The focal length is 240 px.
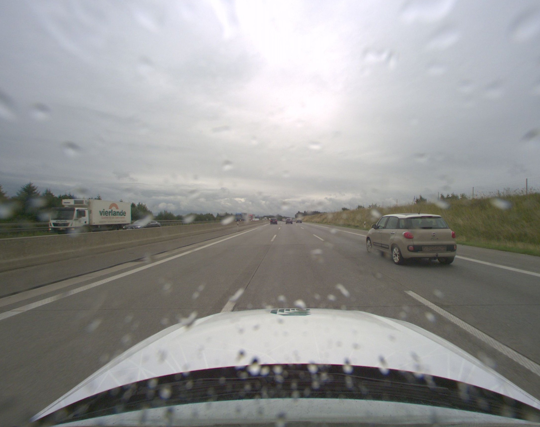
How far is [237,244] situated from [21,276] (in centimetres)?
893

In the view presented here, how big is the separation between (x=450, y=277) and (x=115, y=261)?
10.9m

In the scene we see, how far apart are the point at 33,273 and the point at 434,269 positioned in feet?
37.1

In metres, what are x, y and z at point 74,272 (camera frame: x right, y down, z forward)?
(-5.70, 1.71, 7.50)

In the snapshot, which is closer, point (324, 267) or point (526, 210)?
point (324, 267)

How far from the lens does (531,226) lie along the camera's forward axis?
13.2 m

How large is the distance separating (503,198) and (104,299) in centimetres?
2542

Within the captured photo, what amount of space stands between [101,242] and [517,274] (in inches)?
579

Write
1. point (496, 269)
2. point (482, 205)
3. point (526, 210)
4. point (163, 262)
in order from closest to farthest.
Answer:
1. point (496, 269)
2. point (163, 262)
3. point (526, 210)
4. point (482, 205)

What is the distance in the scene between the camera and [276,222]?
6142 cm

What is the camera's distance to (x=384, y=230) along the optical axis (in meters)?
8.59

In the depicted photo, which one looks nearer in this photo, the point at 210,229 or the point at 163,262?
the point at 163,262

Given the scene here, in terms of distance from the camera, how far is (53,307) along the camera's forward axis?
15.1 feet

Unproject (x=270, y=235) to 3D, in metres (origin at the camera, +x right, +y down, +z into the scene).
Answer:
(0.17, 1.97, 21.56)

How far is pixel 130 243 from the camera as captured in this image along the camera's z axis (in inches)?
511

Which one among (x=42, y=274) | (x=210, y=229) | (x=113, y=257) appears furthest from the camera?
(x=210, y=229)

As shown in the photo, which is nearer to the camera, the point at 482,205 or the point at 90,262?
the point at 90,262

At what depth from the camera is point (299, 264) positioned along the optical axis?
7.94 meters

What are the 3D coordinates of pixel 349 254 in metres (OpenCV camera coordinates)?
(3.30, 1.65, 9.65)

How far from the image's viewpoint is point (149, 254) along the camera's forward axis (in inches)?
434

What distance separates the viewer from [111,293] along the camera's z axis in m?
5.33

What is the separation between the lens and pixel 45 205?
202ft

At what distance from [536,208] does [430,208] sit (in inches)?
497
